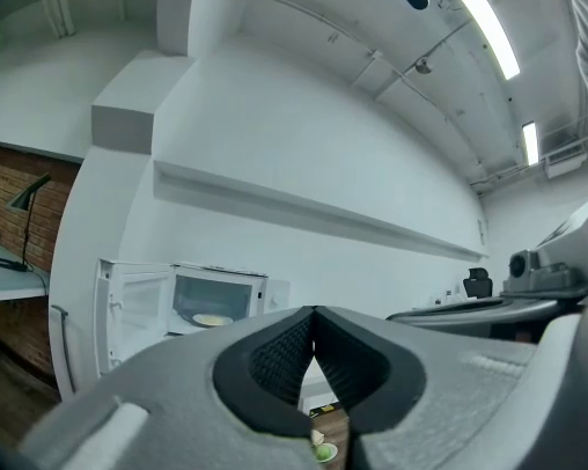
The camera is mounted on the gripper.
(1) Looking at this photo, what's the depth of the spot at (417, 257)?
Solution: It's 5.2 feet away.
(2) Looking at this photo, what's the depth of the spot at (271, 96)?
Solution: It's 3.6 feet away.
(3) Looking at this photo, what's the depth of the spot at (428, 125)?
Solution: It's 6.1 feet away.
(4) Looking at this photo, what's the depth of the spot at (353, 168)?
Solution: It's 4.1 feet away.
